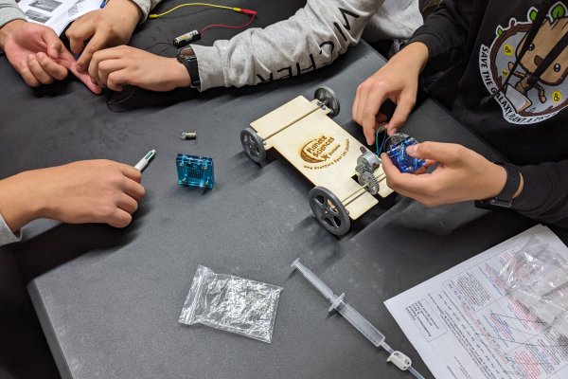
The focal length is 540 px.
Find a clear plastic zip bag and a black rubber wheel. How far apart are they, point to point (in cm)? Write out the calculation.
Clear plastic zip bag: pixel (232, 304), depth ≈ 65.3 cm
Black rubber wheel: pixel (329, 210), depth ≈ 68.9 cm
Gap in the image plane ≈ 16.6 cm
Depth gap = 68.9 − 65.3 = 3.6 cm
Total distance = √(gap in the image plane² + depth gap²) = √(16.6² + 3.6²) = 17.0 cm
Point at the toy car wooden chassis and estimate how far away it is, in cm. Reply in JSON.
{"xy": [320, 158], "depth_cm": 74.2}
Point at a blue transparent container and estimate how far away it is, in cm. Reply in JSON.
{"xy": [400, 153], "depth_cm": 69.0}
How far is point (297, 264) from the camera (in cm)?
67.4
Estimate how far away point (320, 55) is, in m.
0.85
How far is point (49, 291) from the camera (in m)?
0.65
